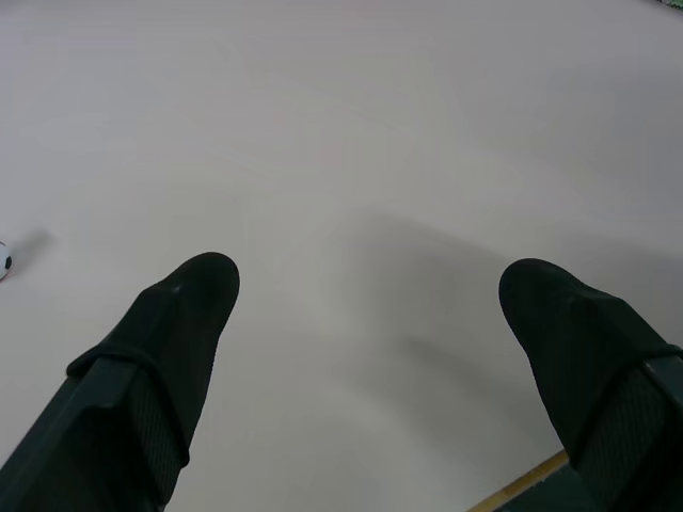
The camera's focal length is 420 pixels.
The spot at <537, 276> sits 90 mm from the camera.
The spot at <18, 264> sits 213 mm from the camera.
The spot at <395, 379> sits 127 mm from the camera.
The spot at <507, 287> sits 99 mm from the camera.
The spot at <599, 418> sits 67 mm from the camera.
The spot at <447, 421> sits 115 mm from the camera.
